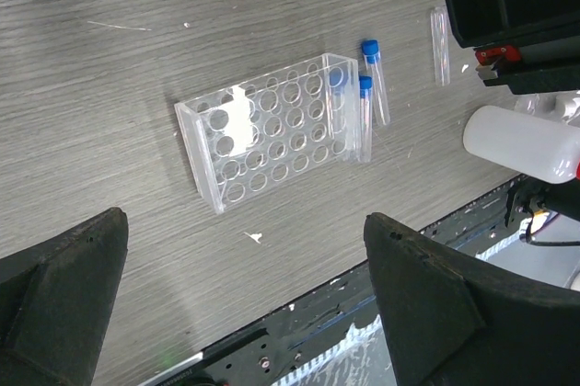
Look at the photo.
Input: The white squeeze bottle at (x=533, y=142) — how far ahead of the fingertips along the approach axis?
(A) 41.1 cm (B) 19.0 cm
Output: B
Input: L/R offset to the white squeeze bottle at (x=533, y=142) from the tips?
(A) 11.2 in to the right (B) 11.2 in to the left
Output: A
